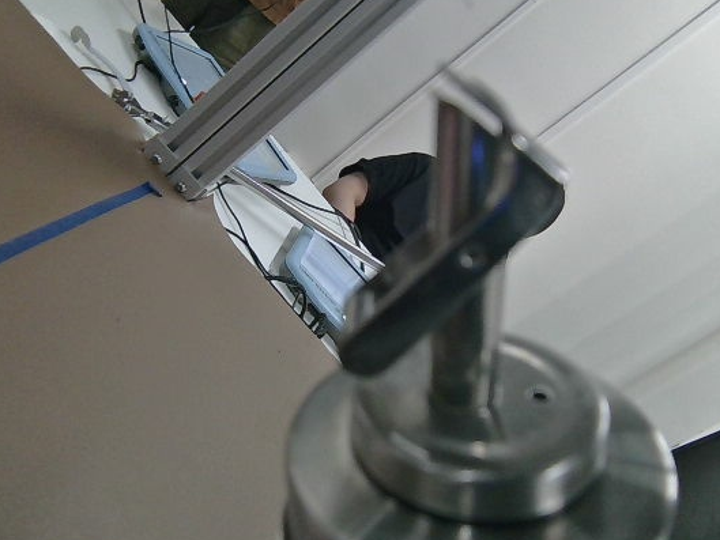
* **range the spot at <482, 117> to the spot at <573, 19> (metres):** 2.39
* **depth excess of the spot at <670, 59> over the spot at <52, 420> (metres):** 1.89
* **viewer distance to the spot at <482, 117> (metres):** 0.14
